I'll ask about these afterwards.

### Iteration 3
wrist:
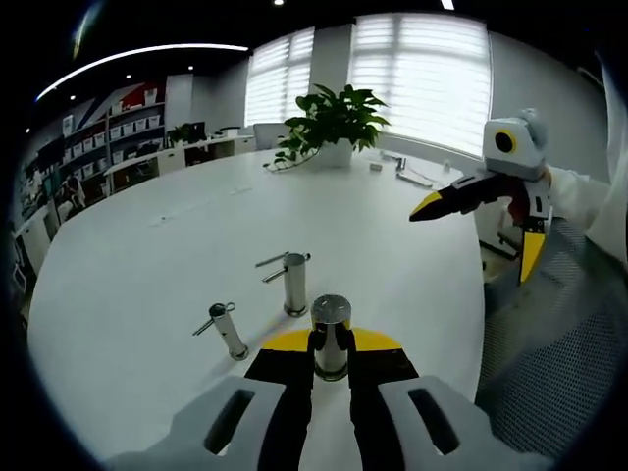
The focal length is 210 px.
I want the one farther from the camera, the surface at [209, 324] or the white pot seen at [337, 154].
the white pot seen at [337, 154]
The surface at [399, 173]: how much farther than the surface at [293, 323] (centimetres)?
65.9 cm
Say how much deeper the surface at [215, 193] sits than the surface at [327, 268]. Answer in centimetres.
22.2 cm
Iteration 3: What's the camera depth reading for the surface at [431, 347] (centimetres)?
17.0 cm

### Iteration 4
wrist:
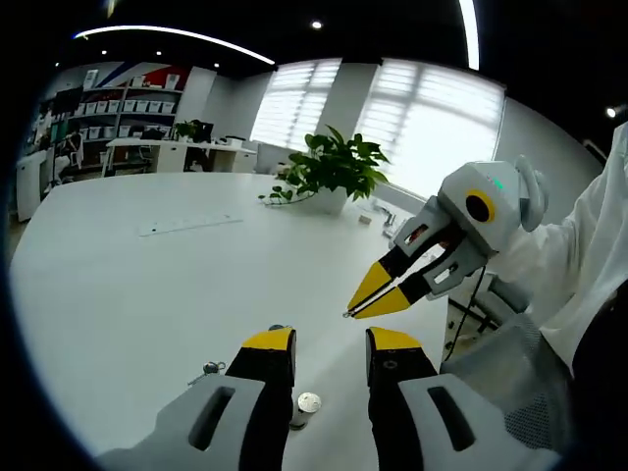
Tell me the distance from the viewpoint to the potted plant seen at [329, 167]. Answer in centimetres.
77.9 cm
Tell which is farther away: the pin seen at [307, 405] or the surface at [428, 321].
the surface at [428, 321]
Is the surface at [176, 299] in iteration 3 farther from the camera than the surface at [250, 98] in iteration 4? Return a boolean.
false
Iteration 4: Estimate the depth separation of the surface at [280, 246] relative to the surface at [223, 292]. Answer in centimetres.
19.7 cm
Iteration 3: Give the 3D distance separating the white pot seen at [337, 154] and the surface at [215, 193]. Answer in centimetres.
48.6 cm
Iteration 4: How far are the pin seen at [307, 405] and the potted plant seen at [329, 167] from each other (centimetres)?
77.5 cm
